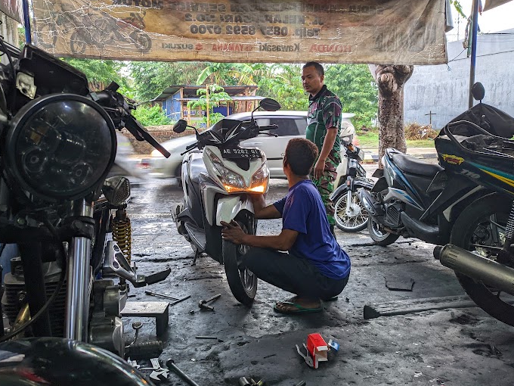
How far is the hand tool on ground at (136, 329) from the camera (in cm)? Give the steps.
Opposite edges: (135, 321), (135, 343)
Real size ≈ 14.1 cm
Size in the image = 343 - 321 = 22 px
Focal length ≈ 420 px
Depth = focal length * real size / size in the image = 420 * 14.1 / 22 = 269.2 cm
